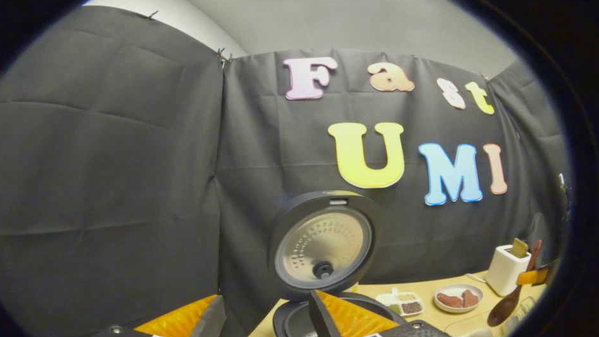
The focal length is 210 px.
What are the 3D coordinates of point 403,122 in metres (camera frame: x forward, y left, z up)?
(0.901, -0.520, 0.269)

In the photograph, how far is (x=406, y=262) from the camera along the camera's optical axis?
29.62 inches

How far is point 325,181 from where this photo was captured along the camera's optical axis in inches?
34.24

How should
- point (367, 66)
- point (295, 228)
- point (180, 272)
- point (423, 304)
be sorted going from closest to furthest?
point (295, 228), point (423, 304), point (180, 272), point (367, 66)

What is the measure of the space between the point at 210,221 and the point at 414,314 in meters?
0.908

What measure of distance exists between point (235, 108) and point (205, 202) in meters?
0.580

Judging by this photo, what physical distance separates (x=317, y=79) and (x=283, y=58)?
296 mm

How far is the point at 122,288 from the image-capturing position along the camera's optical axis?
0.337 m

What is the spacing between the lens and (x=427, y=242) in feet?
2.482

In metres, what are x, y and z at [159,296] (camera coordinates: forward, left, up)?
(0.450, 0.483, -0.502)

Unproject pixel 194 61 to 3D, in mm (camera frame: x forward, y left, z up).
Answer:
(881, 537, 705)

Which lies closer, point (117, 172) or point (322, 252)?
point (322, 252)

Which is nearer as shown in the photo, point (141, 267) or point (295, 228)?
point (295, 228)

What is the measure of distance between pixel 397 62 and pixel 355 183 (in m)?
0.926

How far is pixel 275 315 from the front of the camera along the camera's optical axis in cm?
30.4

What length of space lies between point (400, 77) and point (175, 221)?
4.514 feet

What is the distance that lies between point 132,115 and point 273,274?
2.418ft

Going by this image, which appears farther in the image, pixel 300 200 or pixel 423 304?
pixel 423 304

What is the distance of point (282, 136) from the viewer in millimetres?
942

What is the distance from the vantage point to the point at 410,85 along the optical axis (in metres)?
0.943

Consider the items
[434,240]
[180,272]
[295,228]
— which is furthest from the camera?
[434,240]

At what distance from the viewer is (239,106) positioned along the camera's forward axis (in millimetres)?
1014

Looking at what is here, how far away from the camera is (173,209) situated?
641mm
